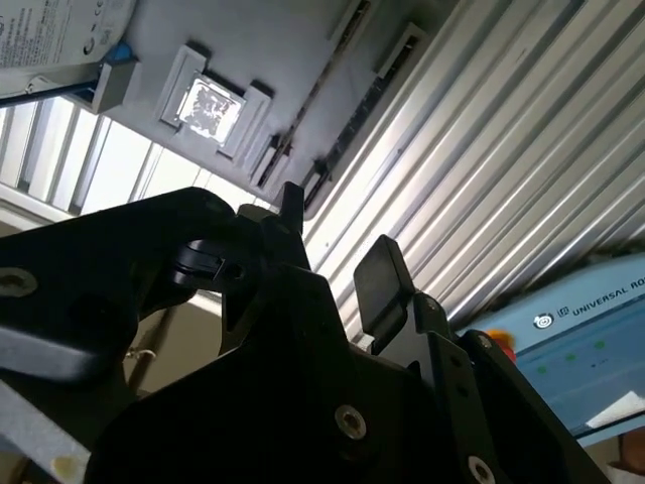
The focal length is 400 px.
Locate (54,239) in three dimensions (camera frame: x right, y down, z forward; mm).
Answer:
(-51, 0, 75)

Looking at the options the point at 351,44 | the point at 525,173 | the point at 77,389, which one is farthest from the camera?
the point at 525,173

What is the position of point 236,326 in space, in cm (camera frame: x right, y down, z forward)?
(-2.2, 2.2, 10.4)

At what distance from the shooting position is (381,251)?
0.484 ft

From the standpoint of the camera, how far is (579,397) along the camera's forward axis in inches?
15.69

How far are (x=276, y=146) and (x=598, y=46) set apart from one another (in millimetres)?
230

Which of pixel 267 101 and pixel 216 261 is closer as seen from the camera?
pixel 216 261

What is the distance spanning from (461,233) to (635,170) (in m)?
0.142

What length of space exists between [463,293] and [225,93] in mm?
267

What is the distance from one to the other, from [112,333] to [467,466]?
61mm

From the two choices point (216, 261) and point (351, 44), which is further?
point (351, 44)

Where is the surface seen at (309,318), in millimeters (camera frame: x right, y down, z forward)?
(-2, 16, 82)

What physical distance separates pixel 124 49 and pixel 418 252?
0.266 meters

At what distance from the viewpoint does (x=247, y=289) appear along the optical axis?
0.351 feet

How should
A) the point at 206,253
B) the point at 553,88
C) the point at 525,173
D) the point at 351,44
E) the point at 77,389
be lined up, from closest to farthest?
the point at 77,389 < the point at 206,253 < the point at 351,44 < the point at 553,88 < the point at 525,173

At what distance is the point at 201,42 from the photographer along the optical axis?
0.844ft

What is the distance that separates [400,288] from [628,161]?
0.293 meters

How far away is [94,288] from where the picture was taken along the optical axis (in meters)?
0.069

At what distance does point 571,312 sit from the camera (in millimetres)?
340

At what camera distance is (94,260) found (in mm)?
75

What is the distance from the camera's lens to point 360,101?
27.6cm

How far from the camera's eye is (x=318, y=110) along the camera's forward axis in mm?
279
